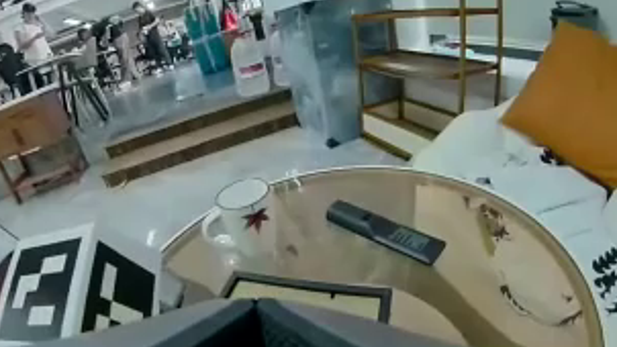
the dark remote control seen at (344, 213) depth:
45.3 cm.
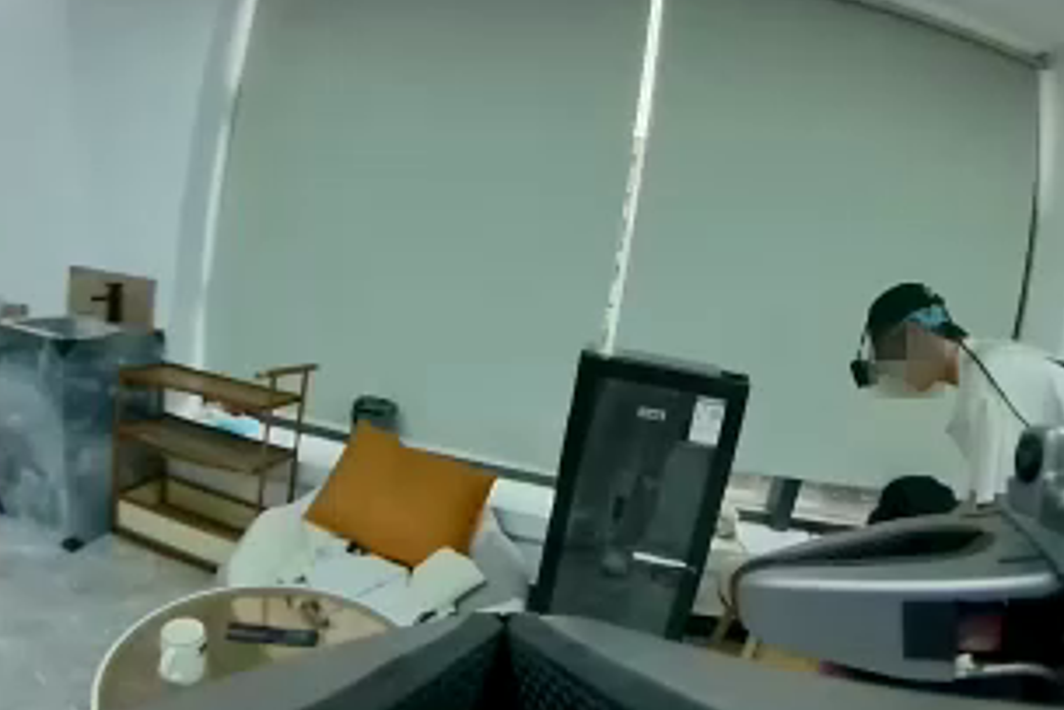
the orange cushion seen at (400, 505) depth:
169.1 cm.
